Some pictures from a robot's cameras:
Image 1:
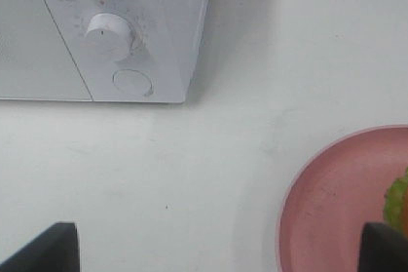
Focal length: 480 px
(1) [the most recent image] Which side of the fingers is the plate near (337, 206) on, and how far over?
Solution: 99 millimeters to the right
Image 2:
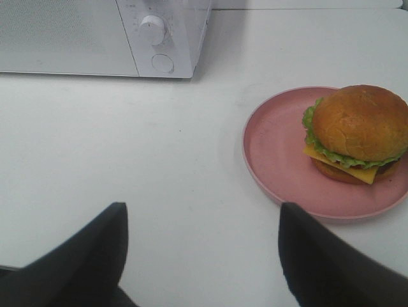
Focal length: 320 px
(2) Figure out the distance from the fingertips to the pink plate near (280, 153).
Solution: 320 millimeters
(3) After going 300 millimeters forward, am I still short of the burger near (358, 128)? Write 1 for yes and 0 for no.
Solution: 0
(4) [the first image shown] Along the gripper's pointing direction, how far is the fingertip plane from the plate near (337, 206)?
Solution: 240 millimeters
